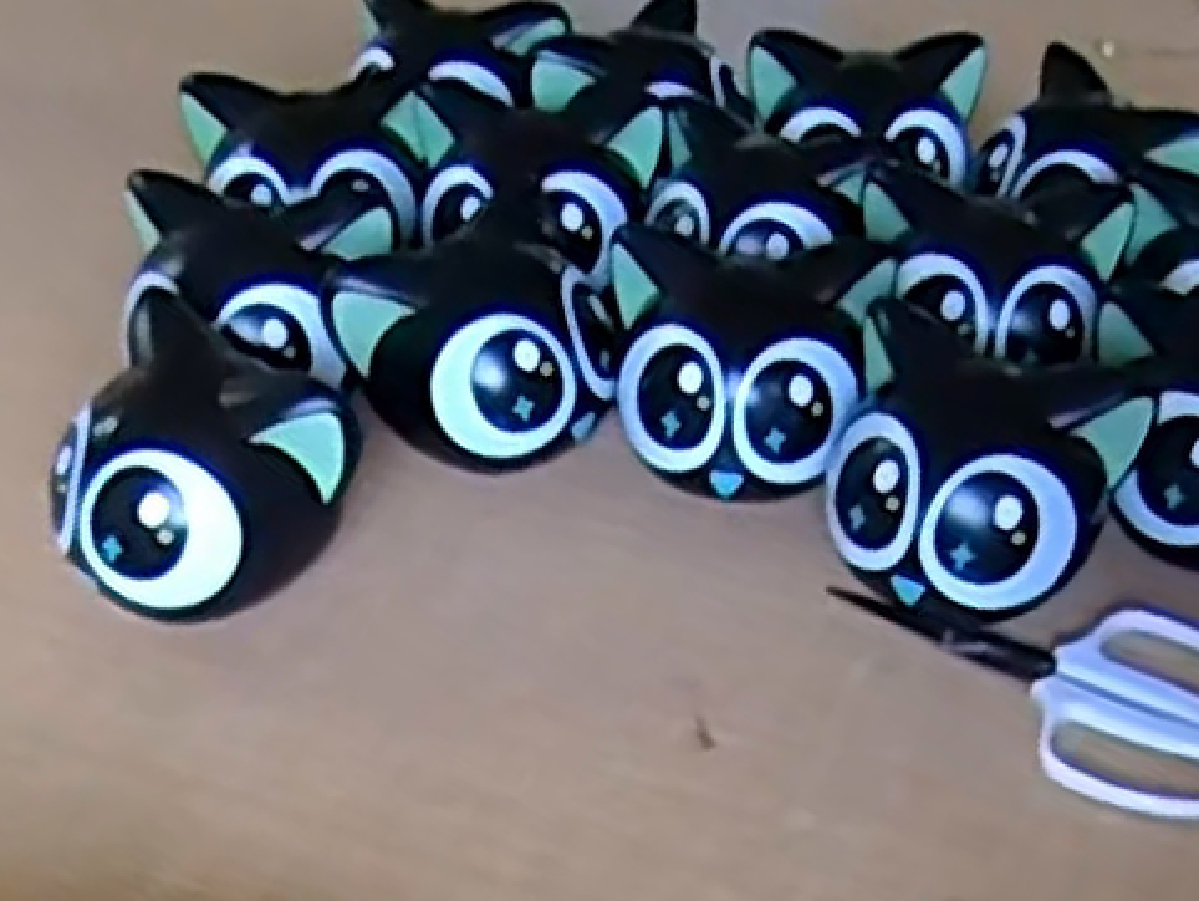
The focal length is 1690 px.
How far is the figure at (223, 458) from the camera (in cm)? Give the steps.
Edges: (270, 365), (128, 611)
Actual size ≈ 9.6 cm
Apparent size = √((270 - 128)² + (611 - 365)²) = 284 px
Depth = focal length × actual size / apparent size = 1690 × 9.6 / 284 = 57.1 cm
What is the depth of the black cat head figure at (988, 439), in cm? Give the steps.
Edges: (840, 435), (1104, 517)
Actual size ≈ 9.3 cm
Apparent size = √((1104 - 840)² + (517 - 435)²) = 276 px
Depth = focal length × actual size / apparent size = 1690 × 9.3 / 276 = 56.9 cm
